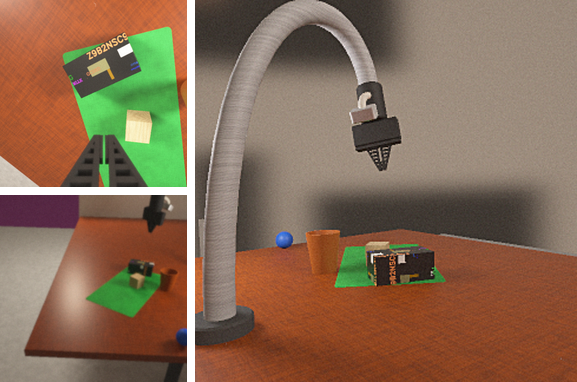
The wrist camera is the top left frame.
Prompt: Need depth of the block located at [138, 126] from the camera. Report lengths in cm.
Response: 29.1 cm.

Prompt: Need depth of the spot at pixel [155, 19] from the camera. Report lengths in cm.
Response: 26.4 cm.

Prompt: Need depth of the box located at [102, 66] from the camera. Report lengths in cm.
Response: 25.7 cm.

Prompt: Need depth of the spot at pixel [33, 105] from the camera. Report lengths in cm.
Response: 38.8 cm.

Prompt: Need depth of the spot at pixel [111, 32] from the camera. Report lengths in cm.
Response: 28.8 cm.

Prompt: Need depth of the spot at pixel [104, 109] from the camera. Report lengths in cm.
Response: 34.7 cm.

